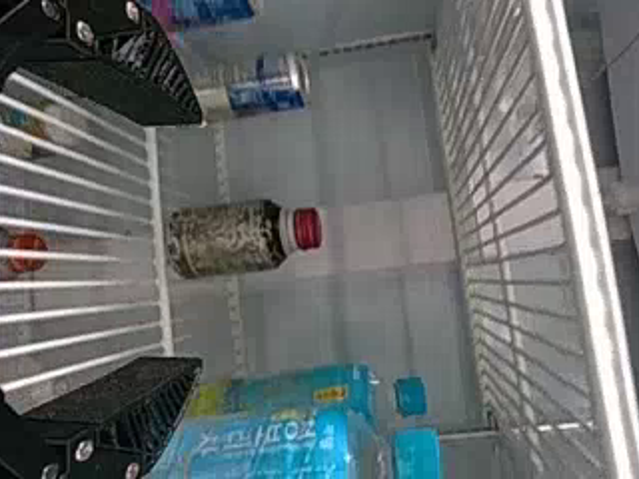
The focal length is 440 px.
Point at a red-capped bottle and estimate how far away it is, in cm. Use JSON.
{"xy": [226, 238], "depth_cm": 36.3}
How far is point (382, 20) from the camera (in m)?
0.481
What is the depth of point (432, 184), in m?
0.534
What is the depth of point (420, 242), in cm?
51.4
